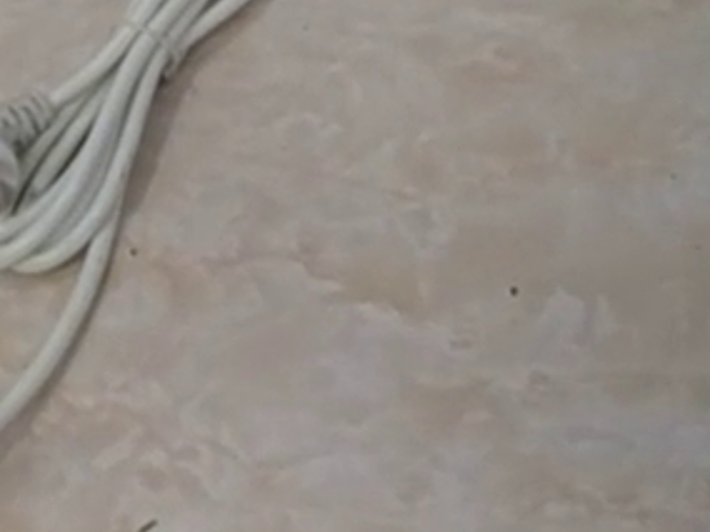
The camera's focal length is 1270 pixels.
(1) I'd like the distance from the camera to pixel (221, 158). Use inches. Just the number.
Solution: 17.7
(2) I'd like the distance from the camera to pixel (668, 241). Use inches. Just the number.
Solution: 15.7
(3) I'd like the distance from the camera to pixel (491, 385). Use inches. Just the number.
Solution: 14.9
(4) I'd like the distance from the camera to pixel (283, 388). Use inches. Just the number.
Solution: 15.3
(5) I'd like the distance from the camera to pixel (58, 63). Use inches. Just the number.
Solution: 19.5
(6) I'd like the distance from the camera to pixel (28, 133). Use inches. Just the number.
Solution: 17.4
